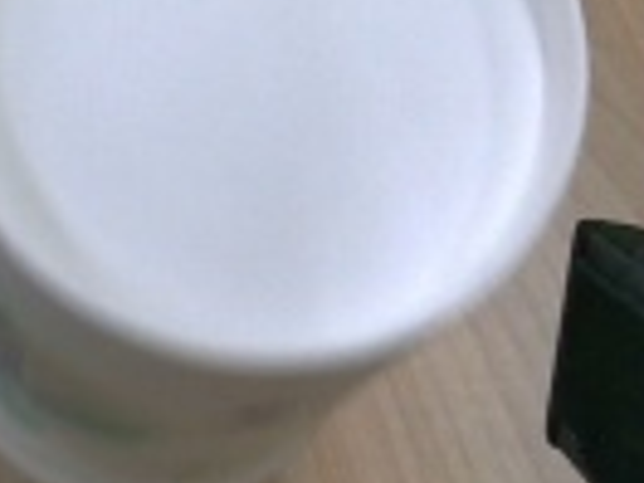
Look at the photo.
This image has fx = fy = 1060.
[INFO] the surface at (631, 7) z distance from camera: 27.6 cm
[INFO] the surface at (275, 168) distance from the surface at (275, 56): 1.0 cm
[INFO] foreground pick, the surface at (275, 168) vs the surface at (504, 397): the surface at (275, 168)
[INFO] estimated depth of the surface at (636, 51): 26.9 cm
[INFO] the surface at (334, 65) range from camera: 8.9 cm
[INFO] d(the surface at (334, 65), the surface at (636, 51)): 19.6 cm
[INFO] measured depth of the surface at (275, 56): 8.8 cm
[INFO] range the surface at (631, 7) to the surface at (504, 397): 11.0 cm
